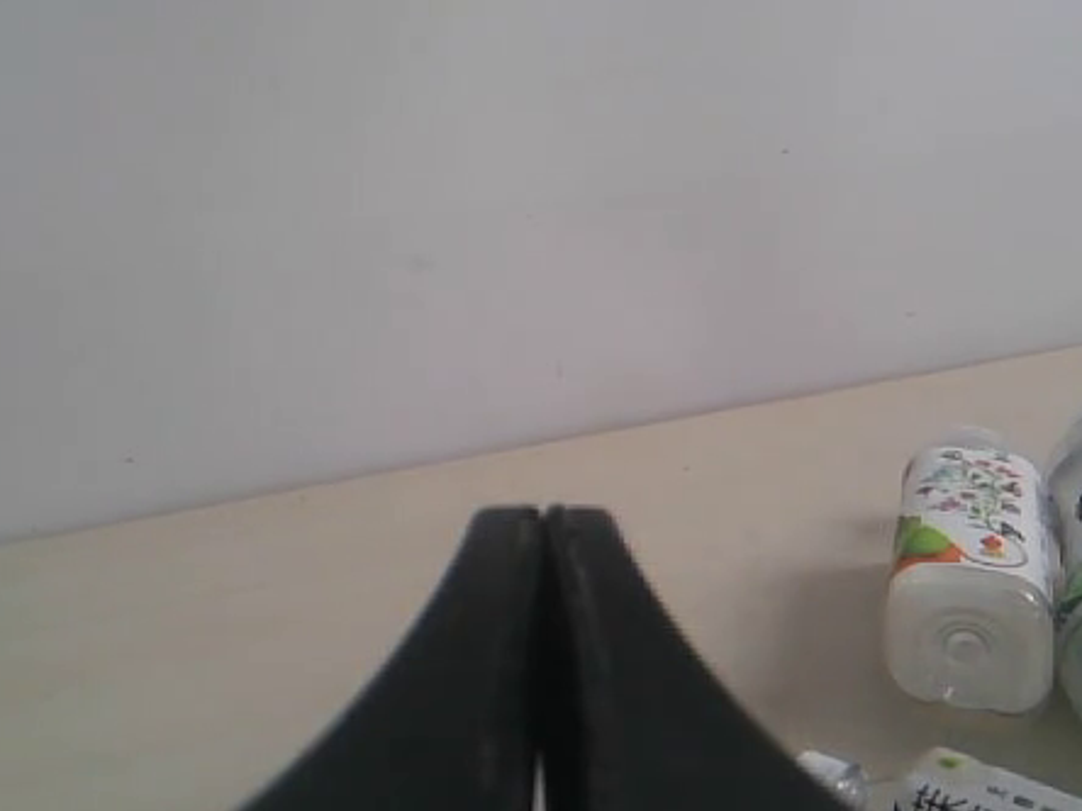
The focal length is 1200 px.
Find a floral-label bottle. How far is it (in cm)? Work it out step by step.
Pixel: (971, 558)
Edges: (894, 569), (1059, 577)
Apparent size = sqrt((1059 - 894)^2 + (577 - 569)^2) = 165 px
Actual size: about 6.3 cm
Depth = focal length * actual size / apparent size = 1200 * 6.3 / 165 = 45.8 cm
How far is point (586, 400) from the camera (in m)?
0.76
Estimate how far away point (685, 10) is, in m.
0.69
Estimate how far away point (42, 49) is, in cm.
60.2
